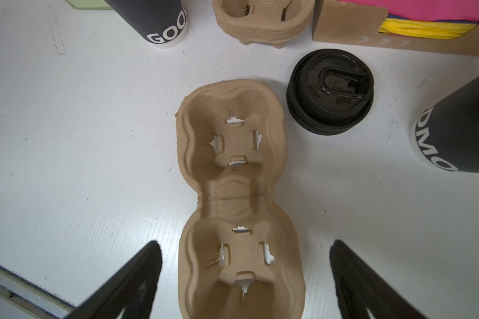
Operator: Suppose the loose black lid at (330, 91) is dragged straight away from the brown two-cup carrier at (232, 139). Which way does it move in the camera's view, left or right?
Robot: right
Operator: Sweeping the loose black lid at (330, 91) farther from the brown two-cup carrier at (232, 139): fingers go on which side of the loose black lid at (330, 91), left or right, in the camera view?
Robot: left
